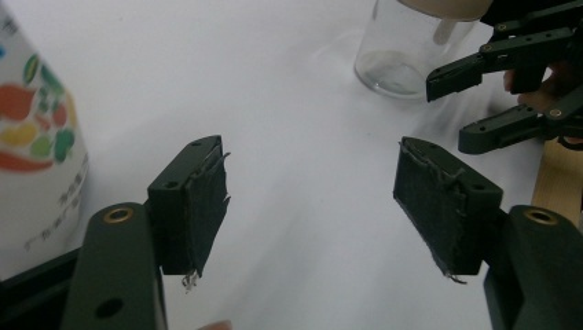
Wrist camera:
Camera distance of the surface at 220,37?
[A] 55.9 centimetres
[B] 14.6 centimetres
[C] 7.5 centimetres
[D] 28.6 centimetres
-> D
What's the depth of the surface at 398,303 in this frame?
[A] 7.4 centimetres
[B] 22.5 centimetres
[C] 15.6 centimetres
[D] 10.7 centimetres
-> C
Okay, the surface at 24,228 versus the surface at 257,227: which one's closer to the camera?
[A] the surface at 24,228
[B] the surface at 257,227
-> A
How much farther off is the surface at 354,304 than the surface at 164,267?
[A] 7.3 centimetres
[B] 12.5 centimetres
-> A
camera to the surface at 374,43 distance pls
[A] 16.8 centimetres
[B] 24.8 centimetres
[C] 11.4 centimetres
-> B
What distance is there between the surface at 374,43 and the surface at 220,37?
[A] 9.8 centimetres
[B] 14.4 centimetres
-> B
